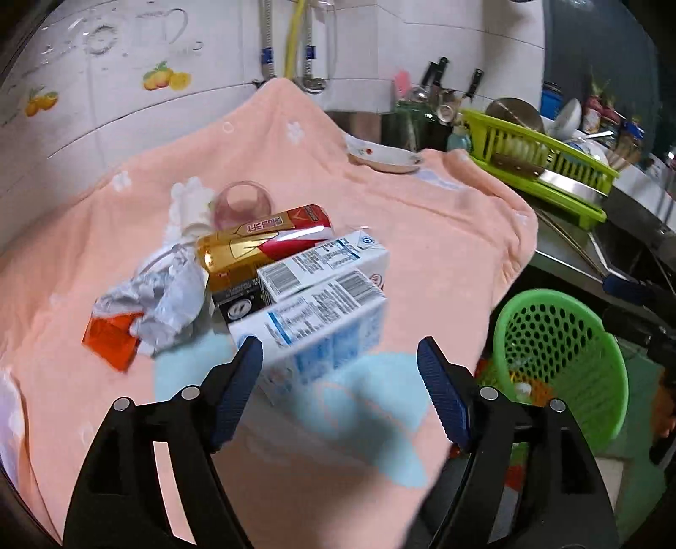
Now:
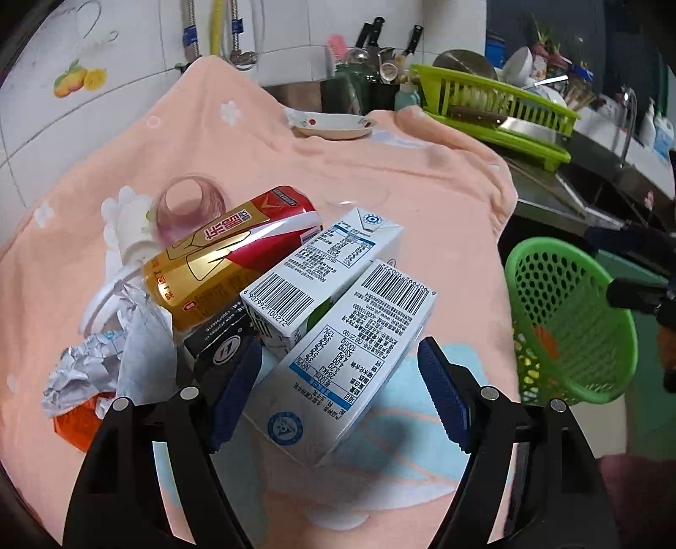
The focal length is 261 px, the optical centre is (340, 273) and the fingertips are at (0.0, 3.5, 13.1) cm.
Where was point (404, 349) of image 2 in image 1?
[343, 323]
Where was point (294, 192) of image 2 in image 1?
[320, 211]
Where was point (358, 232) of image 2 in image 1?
[352, 248]
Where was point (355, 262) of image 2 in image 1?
[339, 266]
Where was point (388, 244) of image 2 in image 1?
[369, 260]
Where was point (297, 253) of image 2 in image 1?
[303, 253]
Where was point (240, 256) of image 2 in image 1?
[267, 249]
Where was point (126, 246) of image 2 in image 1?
[187, 224]
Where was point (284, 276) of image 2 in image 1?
[288, 266]
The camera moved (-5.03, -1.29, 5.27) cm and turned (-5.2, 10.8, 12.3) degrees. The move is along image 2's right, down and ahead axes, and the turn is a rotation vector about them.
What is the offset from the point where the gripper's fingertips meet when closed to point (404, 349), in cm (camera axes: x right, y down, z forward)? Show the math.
Same point in image 1: (343, 323)
Lens distortion: small
Corrected for the turn = (343, 323) rotated by (5.2, -10.8, -12.3) degrees = (302, 303)
Disparity in x = 302 - 404 = -102 px
Pixels from centre = 302 - 340 = -38 px
Depth = (focal length × move right - pixels from centre × move ahead) / disparity = (261 × (-5.03) - (-38) × 5.27) / (-102) = (-1312.83 - (-200.26)) / (-102) = -1112.57 / (-102) = 10.9 cm
Right of the camera ≈ 2.8 cm
Down from the camera ≈ 3.3 cm
From the fingertips = (right, down, depth) - fingertips = (2.8, 3.3, 10.9) - (0.0, 3.5, 13.1) = (2.8, -0.2, -2.2) cm
Is that point where the fingertips would close? maybe
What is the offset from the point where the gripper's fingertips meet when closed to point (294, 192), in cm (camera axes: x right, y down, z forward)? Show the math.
Same point in image 1: (320, 211)
Lens distortion: small
Corrected for the turn = (320, 211) rotated by (5.2, -10.8, -12.3) degrees = (252, 194)
Disparity in x = 252 - 294 = -42 px
Pixels from centre = 252 - 340 = -88 px
Depth = (focal length × move right - pixels from centre × move ahead) / disparity = (261 × (-5.03) - (-88) × 5.27) / (-42) = (-1312.83 - (-463.76)) / (-42) = -849.07 / (-42) = 20.2 cm
Right of the camera ≈ -3.7 cm
Down from the camera ≈ -6.5 cm
From the fingertips = (right, down, depth) - fingertips = (-3.7, -6.5, 20.2) - (0.0, 3.5, 13.1) = (-3.7, -10.0, 7.1) cm
Is that point where the fingertips would close? no
